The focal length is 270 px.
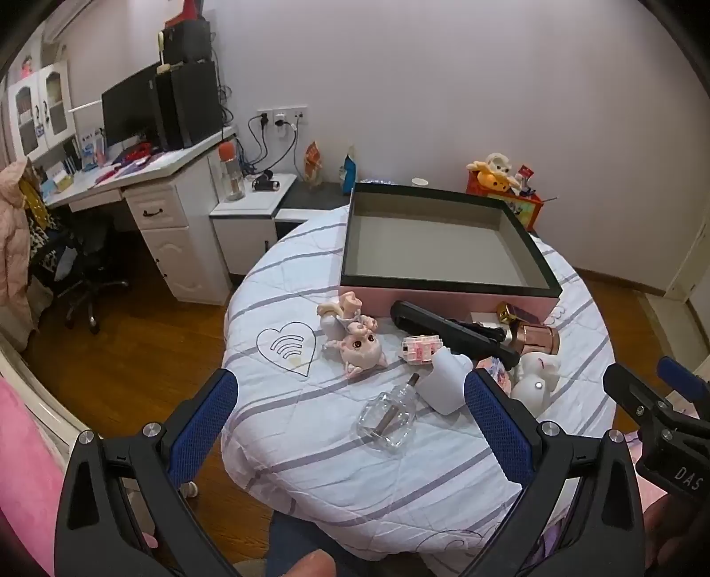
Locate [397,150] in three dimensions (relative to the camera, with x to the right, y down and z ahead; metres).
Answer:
(0.230, -0.653, 1.139)

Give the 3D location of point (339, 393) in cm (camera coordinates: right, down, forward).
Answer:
(-0.9, 9.7, 24.9)

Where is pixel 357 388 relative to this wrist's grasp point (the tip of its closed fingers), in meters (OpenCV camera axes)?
(0.009, 0.059, 0.122)

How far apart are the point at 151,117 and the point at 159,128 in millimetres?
298

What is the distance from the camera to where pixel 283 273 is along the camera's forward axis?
361 millimetres

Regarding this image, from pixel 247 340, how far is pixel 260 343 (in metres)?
0.02

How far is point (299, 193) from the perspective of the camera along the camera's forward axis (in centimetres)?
119.0

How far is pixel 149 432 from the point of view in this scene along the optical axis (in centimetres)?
5.9

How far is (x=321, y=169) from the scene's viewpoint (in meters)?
1.21

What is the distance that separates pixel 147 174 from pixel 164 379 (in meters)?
0.84

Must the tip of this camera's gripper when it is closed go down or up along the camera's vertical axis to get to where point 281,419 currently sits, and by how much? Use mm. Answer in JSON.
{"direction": "down", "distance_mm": 84}

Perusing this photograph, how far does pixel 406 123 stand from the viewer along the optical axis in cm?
103.8

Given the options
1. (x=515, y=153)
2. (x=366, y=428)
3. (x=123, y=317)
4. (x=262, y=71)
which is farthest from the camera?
(x=123, y=317)

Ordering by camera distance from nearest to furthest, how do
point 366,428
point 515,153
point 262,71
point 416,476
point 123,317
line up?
point 416,476 < point 366,428 < point 262,71 < point 515,153 < point 123,317

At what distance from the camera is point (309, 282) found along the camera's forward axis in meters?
0.35

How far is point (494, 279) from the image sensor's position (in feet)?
1.17

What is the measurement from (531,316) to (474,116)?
110.1 centimetres

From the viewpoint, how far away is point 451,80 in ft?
2.79

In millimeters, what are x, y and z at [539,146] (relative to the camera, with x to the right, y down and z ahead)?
(945, -714, 962)

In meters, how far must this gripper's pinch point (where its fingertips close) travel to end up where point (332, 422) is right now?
0.13

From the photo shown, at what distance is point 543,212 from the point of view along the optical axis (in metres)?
1.21

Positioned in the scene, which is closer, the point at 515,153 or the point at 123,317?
the point at 515,153

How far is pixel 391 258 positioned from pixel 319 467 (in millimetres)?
284

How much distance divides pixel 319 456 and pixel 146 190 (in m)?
1.06

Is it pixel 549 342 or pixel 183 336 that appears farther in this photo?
pixel 183 336

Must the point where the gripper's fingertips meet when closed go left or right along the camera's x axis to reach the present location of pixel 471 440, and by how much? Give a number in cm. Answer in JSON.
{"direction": "right", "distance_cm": 11.6}

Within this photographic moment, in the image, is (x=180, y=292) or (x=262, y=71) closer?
(x=262, y=71)
